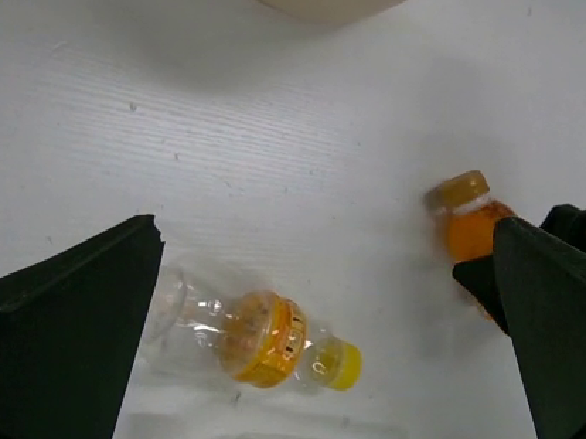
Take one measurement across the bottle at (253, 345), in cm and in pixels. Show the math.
Actual size ≈ 5.4 cm
Edges: (244, 381), (267, 290)
Size in pixels = sqrt((267 - 244)^2 + (381 - 290)^2) = 94 px
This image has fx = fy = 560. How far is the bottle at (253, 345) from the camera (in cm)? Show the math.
Depth = focal length * actual size / size in pixels = 560 * 5.4 / 94 = 32.2 cm
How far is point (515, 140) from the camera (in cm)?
54.2
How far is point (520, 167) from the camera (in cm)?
54.1
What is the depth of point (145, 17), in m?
0.36
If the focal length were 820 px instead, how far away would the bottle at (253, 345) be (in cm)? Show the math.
Depth = focal length * actual size / size in pixels = 820 * 5.4 / 94 = 47.1 cm
